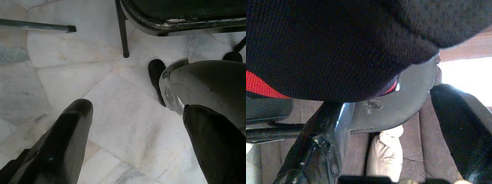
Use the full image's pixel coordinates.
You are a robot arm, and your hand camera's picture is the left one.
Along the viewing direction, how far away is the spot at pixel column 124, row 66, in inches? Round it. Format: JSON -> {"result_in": 24}
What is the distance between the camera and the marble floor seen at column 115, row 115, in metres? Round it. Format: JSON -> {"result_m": 0.66}
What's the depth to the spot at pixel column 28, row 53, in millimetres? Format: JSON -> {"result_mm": 643}
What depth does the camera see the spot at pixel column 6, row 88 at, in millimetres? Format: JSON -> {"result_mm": 679}
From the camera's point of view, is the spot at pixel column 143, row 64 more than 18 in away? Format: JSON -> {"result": true}
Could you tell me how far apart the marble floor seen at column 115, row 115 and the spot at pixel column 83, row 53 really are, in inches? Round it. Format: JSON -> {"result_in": 11}
